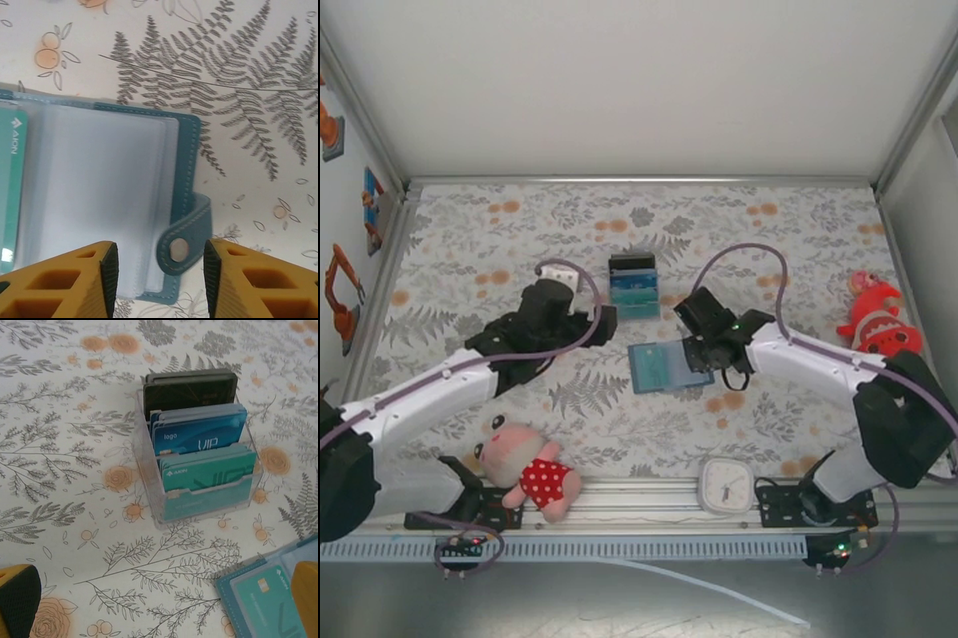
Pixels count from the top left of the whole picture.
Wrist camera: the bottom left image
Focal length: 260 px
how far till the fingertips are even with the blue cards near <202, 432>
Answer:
0.165 m.
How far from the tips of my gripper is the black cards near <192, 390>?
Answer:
0.188 m.
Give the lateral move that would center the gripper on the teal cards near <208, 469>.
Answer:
Right 0.041 m.
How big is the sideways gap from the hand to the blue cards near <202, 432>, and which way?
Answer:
Right 0.035 m.
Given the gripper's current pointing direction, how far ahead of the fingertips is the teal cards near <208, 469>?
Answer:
0.147 m.
